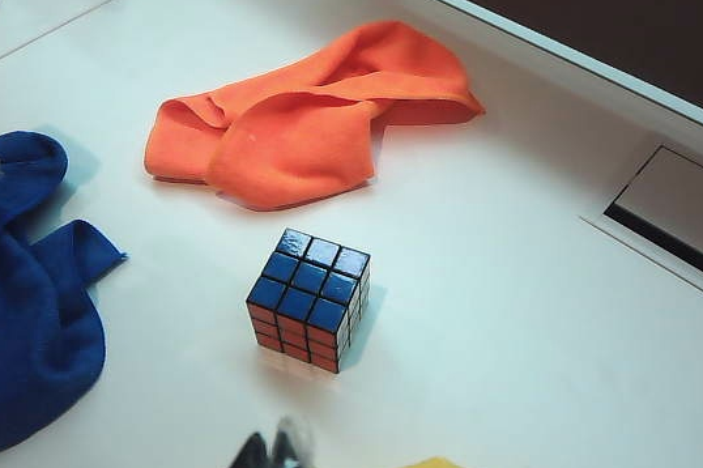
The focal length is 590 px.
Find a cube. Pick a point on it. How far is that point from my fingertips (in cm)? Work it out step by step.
Where the fingertips would meet: at (272, 443), depth ≈ 9.6 cm
Cube: at (307, 300), depth ≈ 34.4 cm
Ahead = object depth - fingertip depth = 34.4 - 9.6 = 24.8 cm
Right of the fingertips ≈ -0.3 cm
Down from the fingertips ≈ 1.4 cm
Straight-line distance = √(ahead² + right² + down²) = √(24.8² + (-0.3)² + 1.4²) = 24.8 cm
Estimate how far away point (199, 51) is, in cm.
58.0
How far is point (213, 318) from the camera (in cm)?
40.4
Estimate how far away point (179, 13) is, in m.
0.62
